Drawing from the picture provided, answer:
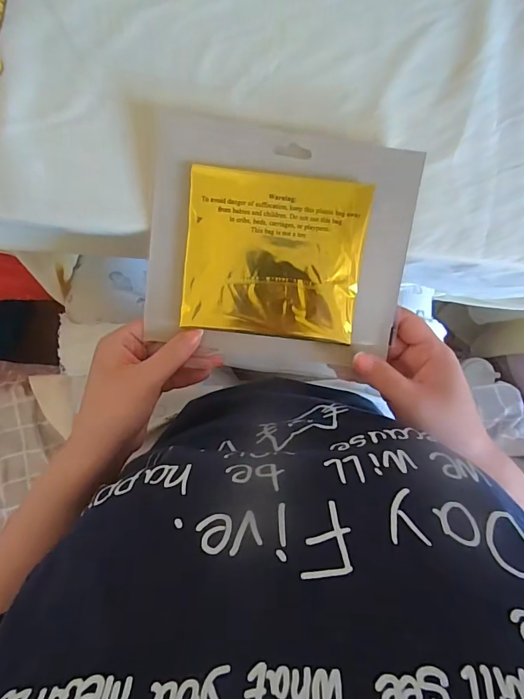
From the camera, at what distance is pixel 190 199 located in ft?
0.973

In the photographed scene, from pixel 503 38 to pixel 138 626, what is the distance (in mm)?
447

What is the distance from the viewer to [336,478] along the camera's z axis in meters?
0.238

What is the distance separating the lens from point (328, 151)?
11.92 inches

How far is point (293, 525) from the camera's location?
0.213m

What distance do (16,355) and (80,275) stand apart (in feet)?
1.694

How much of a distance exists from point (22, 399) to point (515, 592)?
26.33 inches

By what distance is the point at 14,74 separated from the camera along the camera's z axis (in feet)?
0.946

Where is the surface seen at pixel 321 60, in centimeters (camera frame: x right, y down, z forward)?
(4.4, -21.6, 30.7)

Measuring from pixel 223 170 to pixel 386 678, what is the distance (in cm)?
30.2

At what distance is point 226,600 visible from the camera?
0.184m

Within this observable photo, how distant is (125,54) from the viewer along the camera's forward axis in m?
0.296

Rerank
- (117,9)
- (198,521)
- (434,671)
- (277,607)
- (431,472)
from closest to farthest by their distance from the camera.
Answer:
(434,671) < (277,607) < (198,521) < (431,472) < (117,9)

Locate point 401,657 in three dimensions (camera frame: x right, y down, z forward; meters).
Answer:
(0.056, 0.123, 0.161)

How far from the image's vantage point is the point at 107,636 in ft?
0.576

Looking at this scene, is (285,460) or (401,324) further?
(401,324)

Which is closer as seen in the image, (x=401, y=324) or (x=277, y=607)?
(x=277, y=607)

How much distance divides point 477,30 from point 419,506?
0.343 metres

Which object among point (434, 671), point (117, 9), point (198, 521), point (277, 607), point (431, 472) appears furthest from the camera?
point (117, 9)

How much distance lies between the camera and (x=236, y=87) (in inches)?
11.89

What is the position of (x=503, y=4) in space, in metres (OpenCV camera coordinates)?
(0.179, -0.256, 0.308)

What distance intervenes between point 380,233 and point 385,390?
0.387 feet

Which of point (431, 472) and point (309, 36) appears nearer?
point (431, 472)
